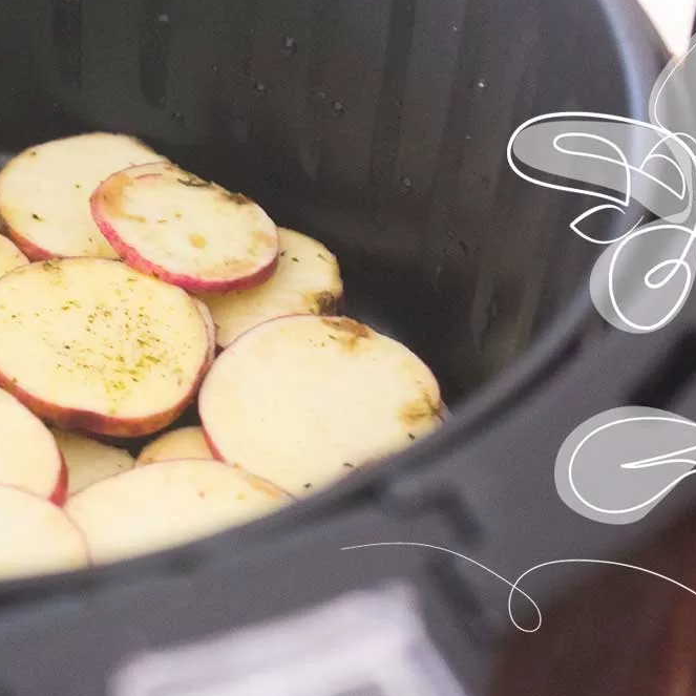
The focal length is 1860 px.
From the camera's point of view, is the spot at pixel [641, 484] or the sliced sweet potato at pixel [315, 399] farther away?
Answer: The sliced sweet potato at pixel [315, 399], by depth.
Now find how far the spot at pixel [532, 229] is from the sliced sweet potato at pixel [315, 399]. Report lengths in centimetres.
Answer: Straight line: 6.1 cm.
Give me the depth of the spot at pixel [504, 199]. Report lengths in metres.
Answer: 0.422 m from the camera.
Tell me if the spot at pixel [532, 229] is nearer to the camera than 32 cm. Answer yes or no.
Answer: No.
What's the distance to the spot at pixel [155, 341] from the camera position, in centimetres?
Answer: The depth is 43.2 cm.
